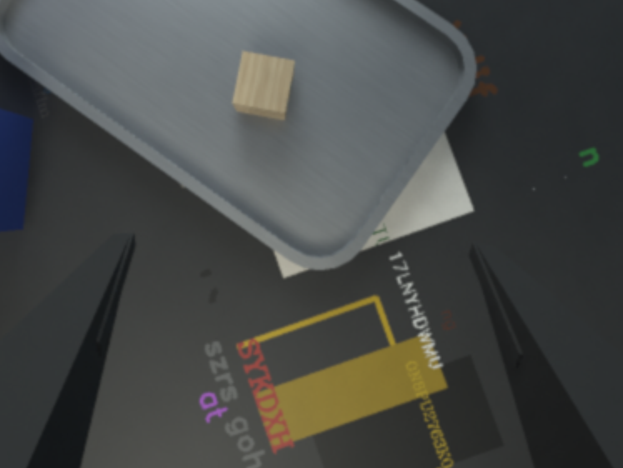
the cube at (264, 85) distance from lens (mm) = 236
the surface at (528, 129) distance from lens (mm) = 267
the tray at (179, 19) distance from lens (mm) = 254
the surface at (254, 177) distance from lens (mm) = 260
